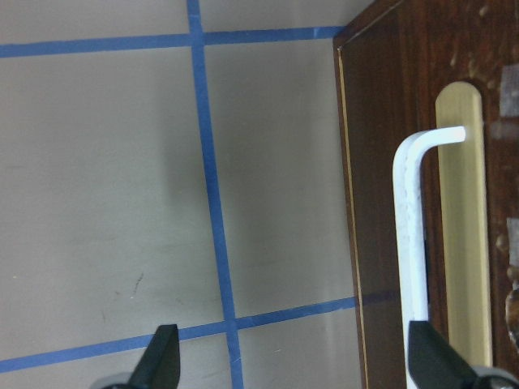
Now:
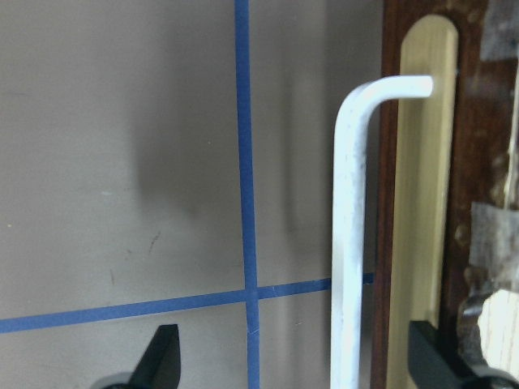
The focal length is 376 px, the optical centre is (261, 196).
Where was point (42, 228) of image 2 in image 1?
[42, 277]
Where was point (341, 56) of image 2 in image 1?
[293, 107]
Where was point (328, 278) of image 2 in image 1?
[302, 306]
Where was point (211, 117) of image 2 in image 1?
[181, 170]
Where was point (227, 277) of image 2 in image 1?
[207, 311]
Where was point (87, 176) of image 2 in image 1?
[78, 229]
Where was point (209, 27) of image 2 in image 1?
[173, 95]
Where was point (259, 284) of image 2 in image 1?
[237, 316]
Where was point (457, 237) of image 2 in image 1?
moved
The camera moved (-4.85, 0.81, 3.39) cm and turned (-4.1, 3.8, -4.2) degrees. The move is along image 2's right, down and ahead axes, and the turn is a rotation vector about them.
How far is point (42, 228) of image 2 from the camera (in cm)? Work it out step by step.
Match in image 1: (42, 277)
Lens distortion: small
With the camera's turn undone = (42, 277) rotated by (4.1, -3.8, 4.2) degrees = (5, 234)
Shift in x = 5 - 42 = -37 px
Pixels from centre = 5 - 261 = -256 px
Depth = (focal length × move right - pixels from centre × move ahead) / shift = (376 × (-4.85) - (-256) × 3.39) / (-37) = (-1823.6 - (-867.84)) / (-37) = -955.76 / (-37) = 25.8 cm
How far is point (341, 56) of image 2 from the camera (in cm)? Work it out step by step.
Match in image 1: (293, 107)
Lens distortion: small
With the camera's turn undone = (293, 107) rotated by (4.1, -3.8, 4.2) degrees = (276, 80)
Shift in x = 276 - 341 = -65 px
Pixels from centre = 276 - 261 = 15 px
Depth = (focal length × move right - pixels from centre × move ahead) / shift = (376 × (-4.85) - 15 × 3.39) / (-65) = (-1823.6 - 50.85) / (-65) = -1874.45 / (-65) = 28.8 cm
